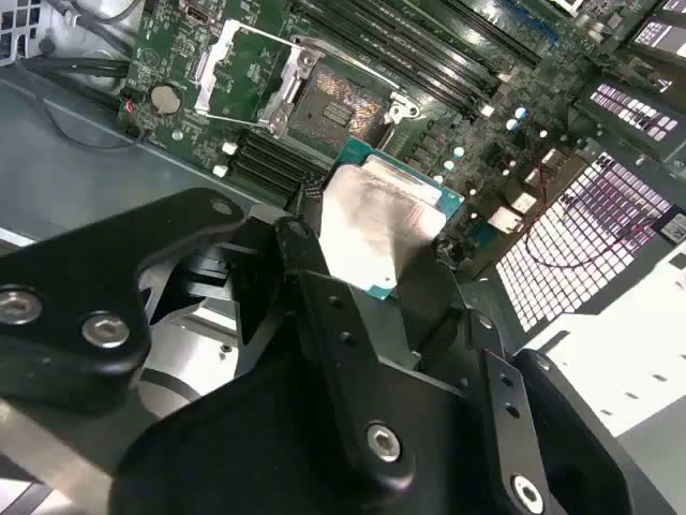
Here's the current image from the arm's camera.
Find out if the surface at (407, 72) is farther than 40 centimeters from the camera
no
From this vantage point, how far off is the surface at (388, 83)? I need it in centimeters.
roughly 29 centimeters
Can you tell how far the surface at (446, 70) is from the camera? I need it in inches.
roughly 11 inches
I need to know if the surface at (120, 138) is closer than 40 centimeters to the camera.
yes
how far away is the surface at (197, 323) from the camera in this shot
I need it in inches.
roughly 9 inches
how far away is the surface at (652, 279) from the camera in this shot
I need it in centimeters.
roughly 21 centimeters
